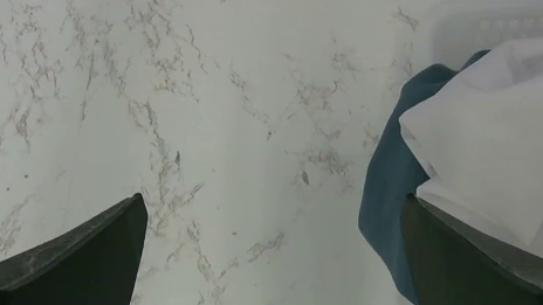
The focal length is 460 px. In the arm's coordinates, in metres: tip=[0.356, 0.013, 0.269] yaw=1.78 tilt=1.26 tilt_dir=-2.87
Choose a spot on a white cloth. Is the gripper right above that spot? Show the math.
White cloth: at (533, 144)
Where the gripper would land: (330, 284)
Error right in the image ~ 0.112 m
Error up in the image ~ 0.044 m
Image right, in the arm's axes = (cos(yaw), sin(yaw)) = (cos(1.78), sin(1.78)) = (-0.208, 0.978)
Image up, in the arm's axes = (-sin(yaw), cos(yaw)) = (-0.978, -0.208)
Move = error right * image right + error up * image up = 0.112 * (-0.208, 0.978) + 0.044 * (-0.978, -0.208) = (-0.066, 0.100) m
Goal = tip + move = (0.356, 0.013) + (-0.066, 0.100) = (0.290, 0.113) m
Distance to move = sqrt((-0.066)**2 + 0.100**2) = 0.120 m
Lined up (within 0.02 m)? 0.120 >= 0.02, so no
